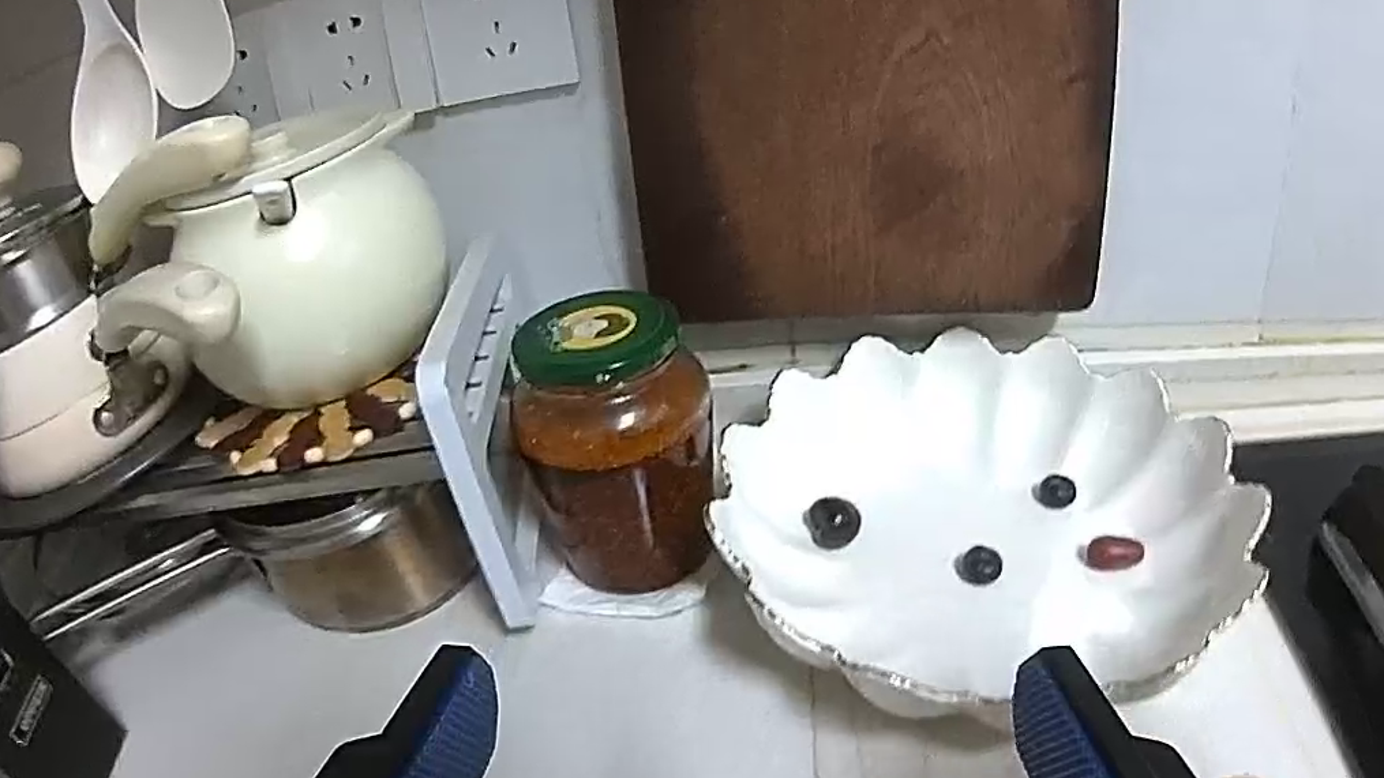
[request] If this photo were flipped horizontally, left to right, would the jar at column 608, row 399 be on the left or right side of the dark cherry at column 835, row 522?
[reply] right
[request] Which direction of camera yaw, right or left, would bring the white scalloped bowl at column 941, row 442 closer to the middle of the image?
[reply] right
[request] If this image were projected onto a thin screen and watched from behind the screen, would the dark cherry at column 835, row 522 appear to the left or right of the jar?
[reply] left
